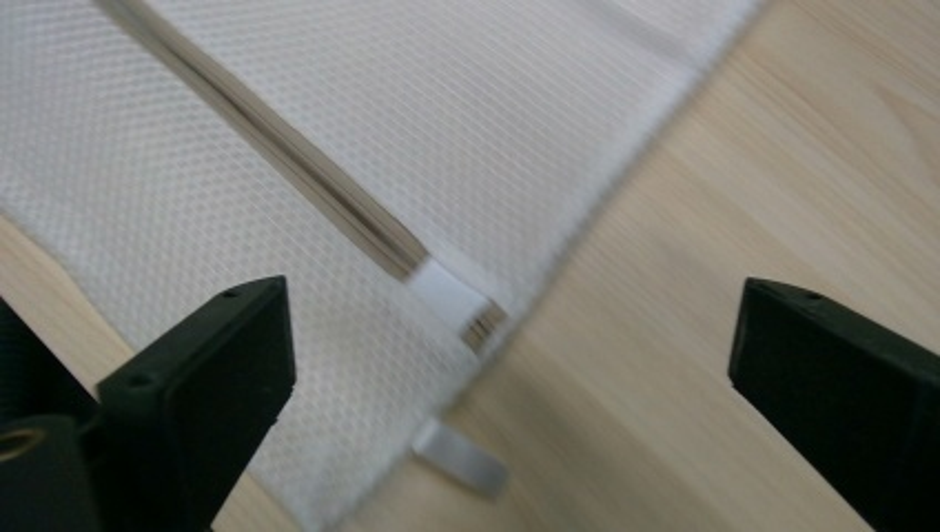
how long the small tag near <460, 457> in real life
Use inches. Tell me briefly.
Answer:
About 1.2 inches, I think.
How broad is the small tag near <460, 457>, in inches? Tell me briefly.
Answer:
Just about 0.5 inches.
How much distance separates the camera from the small tag near <460, 457>, in inches? Answer in a sentence.
Answer:
It's about 5.8 inches away.
